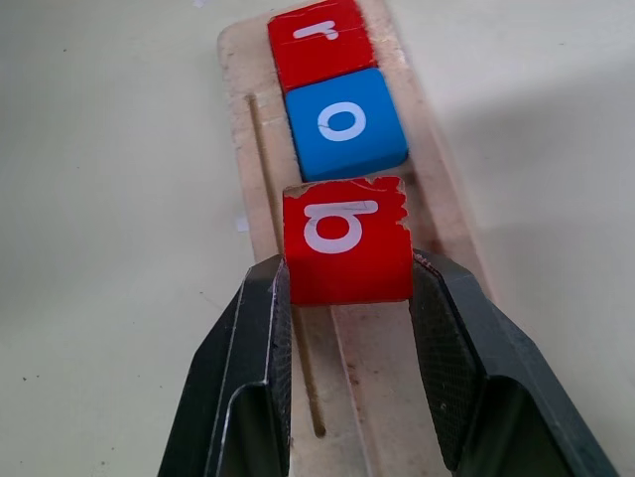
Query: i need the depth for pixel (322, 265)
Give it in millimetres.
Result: It's 95 millimetres away.
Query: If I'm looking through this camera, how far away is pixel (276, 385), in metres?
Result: It's 0.062 metres away.
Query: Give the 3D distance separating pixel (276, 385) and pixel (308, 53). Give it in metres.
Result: It's about 0.109 metres.
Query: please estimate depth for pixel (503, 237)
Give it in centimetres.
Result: Approximately 11.2 centimetres.
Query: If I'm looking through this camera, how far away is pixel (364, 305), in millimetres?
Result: Somewhere near 110 millimetres.
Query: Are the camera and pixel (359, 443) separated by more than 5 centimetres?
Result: Yes
